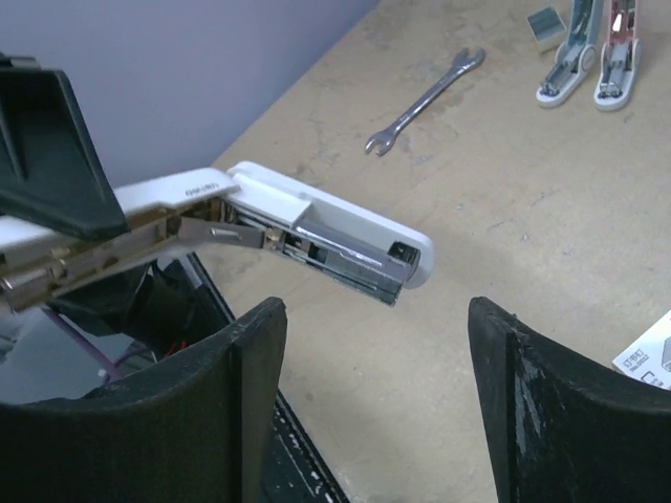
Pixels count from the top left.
Checking: how far is point (352, 62) from my camera right now?
[1] 644 mm
[2] 1052 mm

[1]

Tell me how far into the scene point (505, 366) sits, measured from the camera.
[1] 225 mm
[2] 103 mm
[3] 494 mm
[4] 47 mm

[2]

Report the point-to-point distance between point (278, 467) and point (505, 366).
[1] 565 mm
[2] 160 mm
[3] 85 mm
[4] 301 mm

[4]

How far away from the viewer does point (278, 467) sit?
[1] 1163 mm
[2] 2107 mm
[3] 355 mm
[4] 642 mm

[3]

